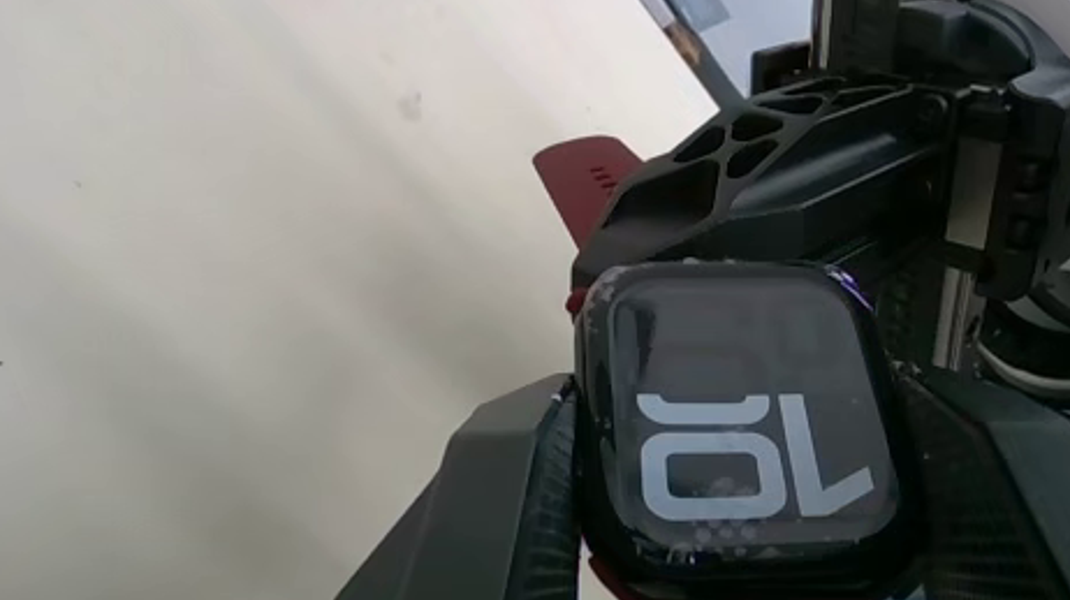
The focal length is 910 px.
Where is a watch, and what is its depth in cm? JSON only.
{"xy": [749, 485], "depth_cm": 8.6}
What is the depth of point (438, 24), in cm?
33.7
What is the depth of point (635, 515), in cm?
8.4
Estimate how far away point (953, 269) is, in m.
0.153
